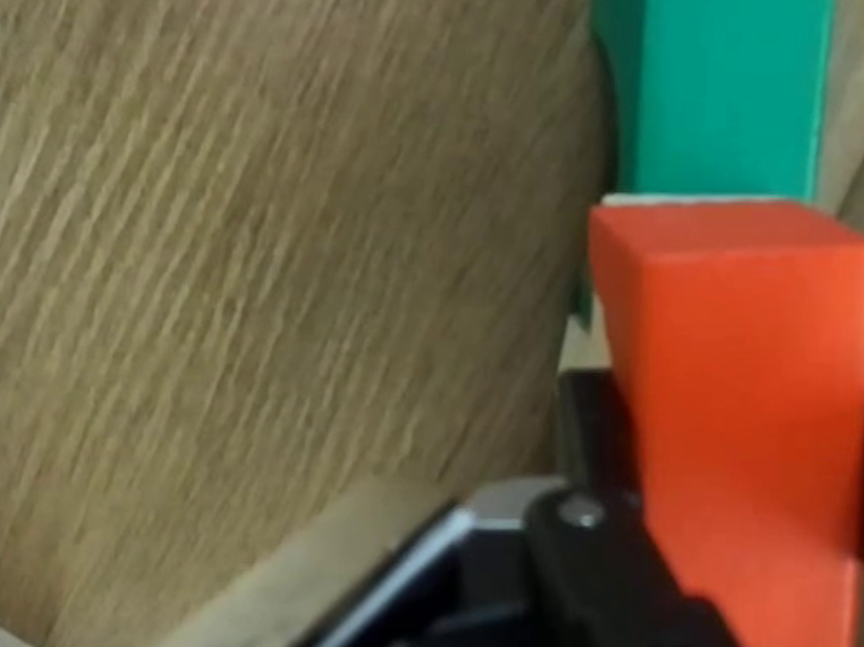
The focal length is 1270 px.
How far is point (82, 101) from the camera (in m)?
0.198
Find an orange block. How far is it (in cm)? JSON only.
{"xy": [757, 446], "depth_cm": 15.8}
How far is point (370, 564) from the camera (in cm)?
11.8
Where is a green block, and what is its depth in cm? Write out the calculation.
Location: (731, 84)
Edges: (606, 79), (826, 86)
Span in pixels = sqrt((826 - 606)^2 + (86 - 79)^2) = 220 px
True span ≈ 3.3 cm
Distance from the camera = focal length * true span / span in pixels = 1270 * 3.3 / 220 = 19.1 cm
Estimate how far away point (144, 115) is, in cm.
20.0
